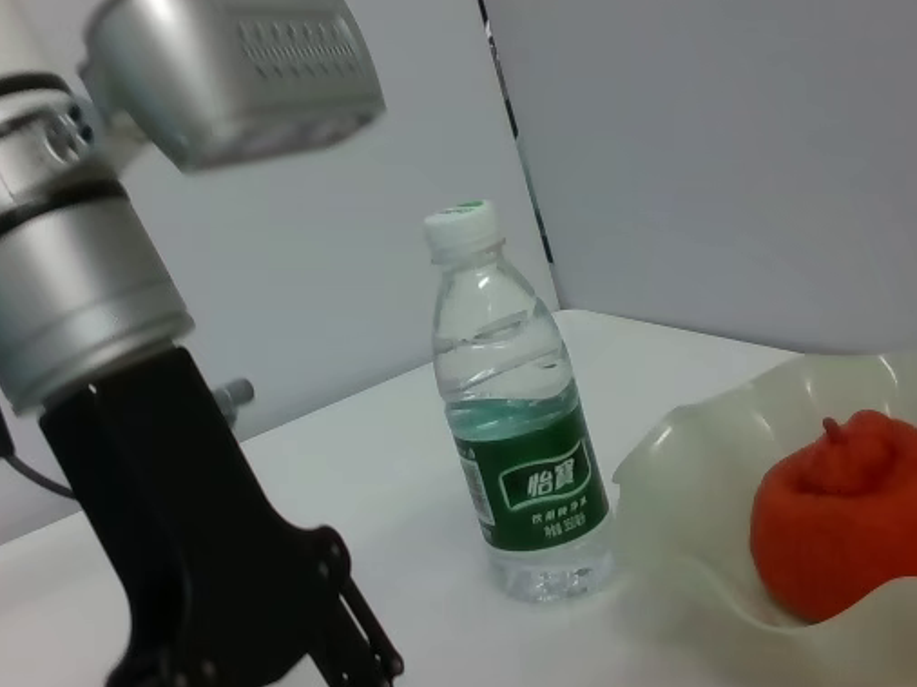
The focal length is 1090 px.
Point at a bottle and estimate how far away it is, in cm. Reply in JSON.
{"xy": [519, 446], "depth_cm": 47.0}
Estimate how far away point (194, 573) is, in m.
0.30
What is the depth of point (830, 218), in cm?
63.3
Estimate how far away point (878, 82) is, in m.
0.57
